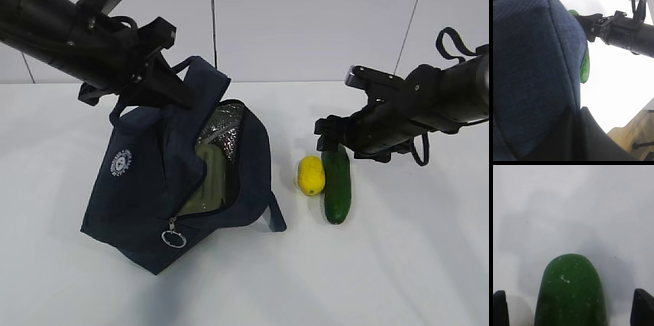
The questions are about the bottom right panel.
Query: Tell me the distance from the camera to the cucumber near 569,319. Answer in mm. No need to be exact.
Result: 117 millimeters
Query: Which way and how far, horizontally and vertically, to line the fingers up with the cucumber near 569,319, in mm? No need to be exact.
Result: 1 millimeter to the right, 3 millimeters down
